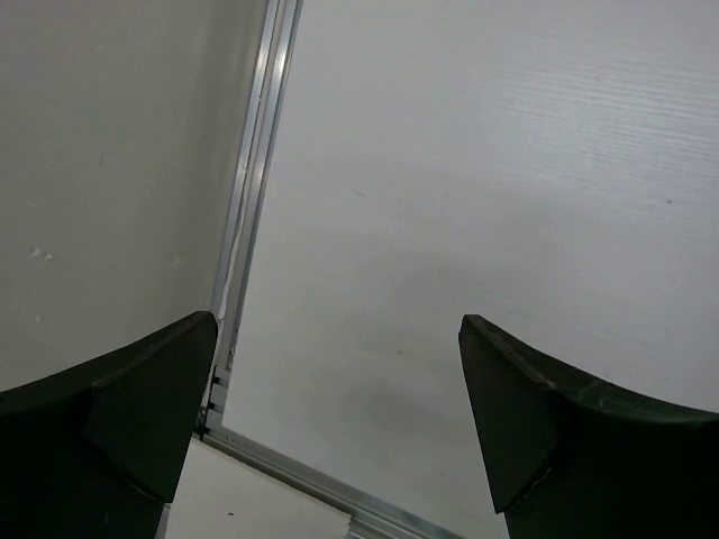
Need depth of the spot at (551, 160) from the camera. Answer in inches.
It's roughly 12.3 inches from the lens.
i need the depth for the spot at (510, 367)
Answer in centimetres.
It's about 10.1 centimetres away.
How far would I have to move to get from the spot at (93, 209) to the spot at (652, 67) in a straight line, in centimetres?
About 39.7 centimetres.
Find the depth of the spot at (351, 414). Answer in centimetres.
38.6 centimetres, roughly.
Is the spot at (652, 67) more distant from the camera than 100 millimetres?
Yes
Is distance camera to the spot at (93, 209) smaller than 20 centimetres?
No
